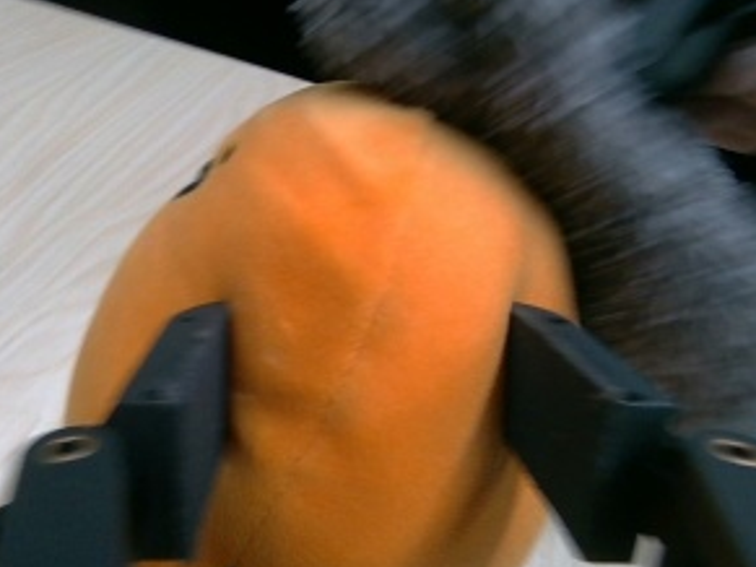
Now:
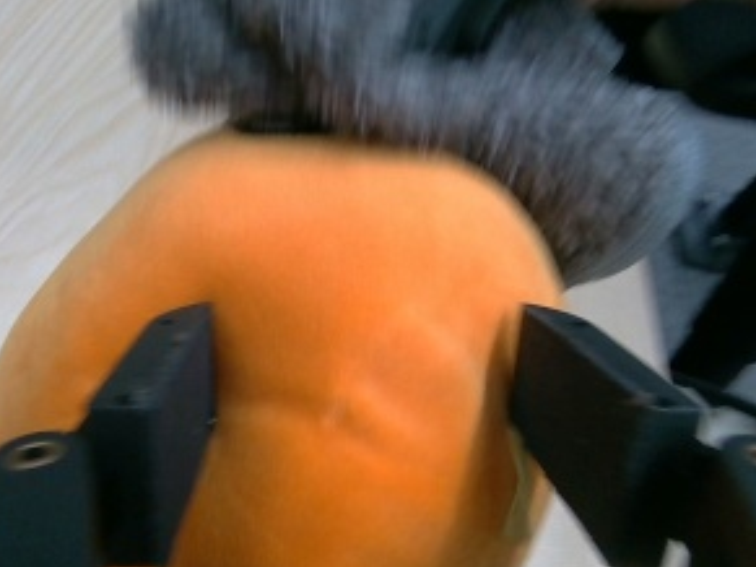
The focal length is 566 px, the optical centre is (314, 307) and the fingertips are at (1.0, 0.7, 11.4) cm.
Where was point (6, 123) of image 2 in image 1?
[31, 238]
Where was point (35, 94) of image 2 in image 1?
[65, 212]
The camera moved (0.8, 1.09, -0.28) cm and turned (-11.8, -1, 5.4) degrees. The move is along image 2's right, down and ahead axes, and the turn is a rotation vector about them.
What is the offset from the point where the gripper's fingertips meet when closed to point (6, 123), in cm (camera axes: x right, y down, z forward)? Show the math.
In image 1: (31, 238)
Lens distortion: small, but the parallax is too slight for a reliable depth
Depth by eye ~ 25.0 cm
Right of the camera = (x - centre x) * depth / focal length = (6 - 314) * 25.0 / 566 = -13.6 cm
Down from the camera = (y - centre y) * depth / focal length = (123 - 307) * 25.0 / 566 = -8.1 cm
Offset = (right, down, depth) - fingertips = (-13.6, -8.1, 25.0) - (1.0, 0.7, 11.4) = (-14.6, -8.8, 13.6) cm
If I closed now, would that point be between the fingertips? no
